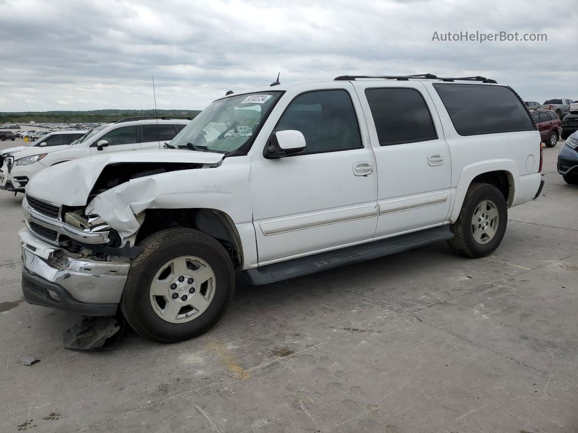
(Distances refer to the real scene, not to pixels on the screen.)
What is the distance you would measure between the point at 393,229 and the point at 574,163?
24.4 feet

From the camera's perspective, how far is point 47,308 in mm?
4531

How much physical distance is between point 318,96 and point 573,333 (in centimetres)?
281

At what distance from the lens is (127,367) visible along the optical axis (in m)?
3.42

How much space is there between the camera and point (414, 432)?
2627 millimetres

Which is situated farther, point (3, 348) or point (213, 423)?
point (3, 348)

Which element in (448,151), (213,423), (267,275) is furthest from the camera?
(448,151)

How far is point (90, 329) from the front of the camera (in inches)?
148

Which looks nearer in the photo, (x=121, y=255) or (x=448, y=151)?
(x=121, y=255)

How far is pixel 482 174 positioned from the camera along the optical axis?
5.63 m

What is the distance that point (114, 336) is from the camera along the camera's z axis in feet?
12.2

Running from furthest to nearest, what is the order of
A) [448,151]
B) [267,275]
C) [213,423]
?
[448,151], [267,275], [213,423]

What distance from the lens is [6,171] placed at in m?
11.1

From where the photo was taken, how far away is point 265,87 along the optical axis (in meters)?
4.70

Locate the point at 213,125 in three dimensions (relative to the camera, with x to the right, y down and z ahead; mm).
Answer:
(-694, -840, 4555)

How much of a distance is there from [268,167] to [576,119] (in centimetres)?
2327

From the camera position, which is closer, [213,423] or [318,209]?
[213,423]

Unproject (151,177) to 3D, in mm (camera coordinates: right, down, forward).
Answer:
(-968, -274, 3461)

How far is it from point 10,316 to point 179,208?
202cm

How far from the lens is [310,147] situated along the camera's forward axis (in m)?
4.23

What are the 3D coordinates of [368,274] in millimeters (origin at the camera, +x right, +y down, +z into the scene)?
(849, 626, 5281)

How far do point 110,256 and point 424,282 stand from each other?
3066 mm

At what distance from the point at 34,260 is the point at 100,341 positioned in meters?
0.78
